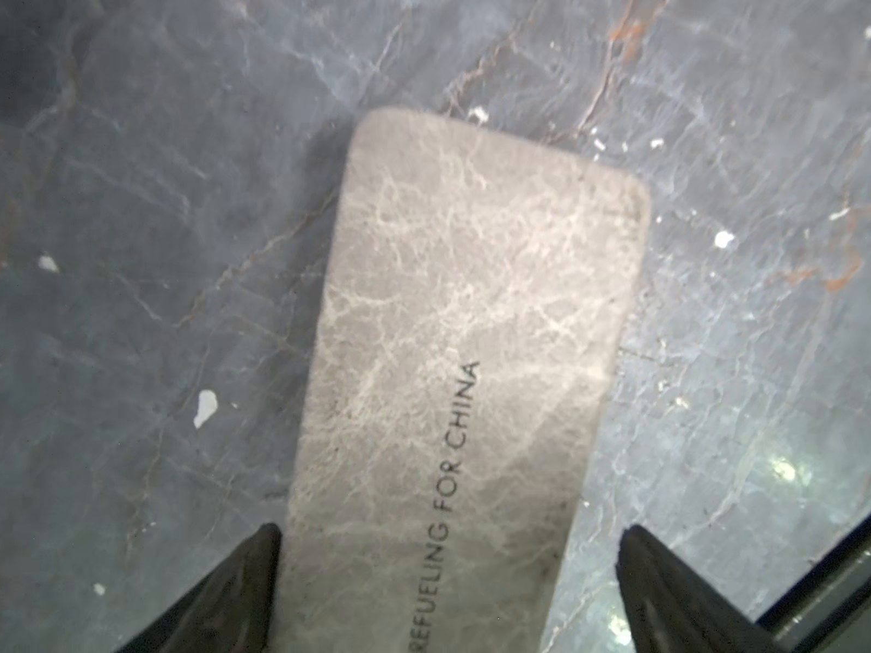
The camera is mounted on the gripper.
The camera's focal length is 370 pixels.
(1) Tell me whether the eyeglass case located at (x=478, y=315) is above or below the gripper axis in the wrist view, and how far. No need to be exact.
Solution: up: 56 mm
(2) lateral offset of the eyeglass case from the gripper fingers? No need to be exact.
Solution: right: 5 mm
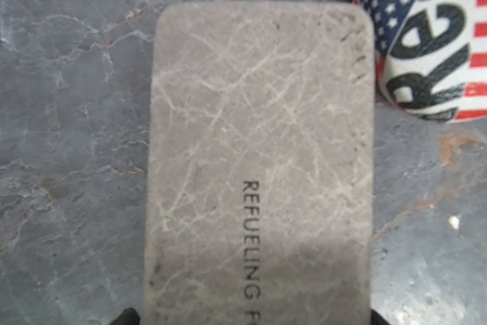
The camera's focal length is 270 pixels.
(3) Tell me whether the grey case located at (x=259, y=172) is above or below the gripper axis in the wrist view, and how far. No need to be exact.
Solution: up: 51 mm
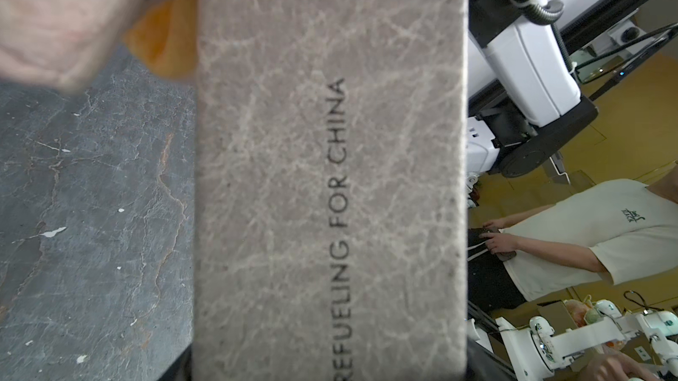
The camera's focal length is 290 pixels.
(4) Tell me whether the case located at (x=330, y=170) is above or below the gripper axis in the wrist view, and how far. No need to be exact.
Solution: up: 57 mm
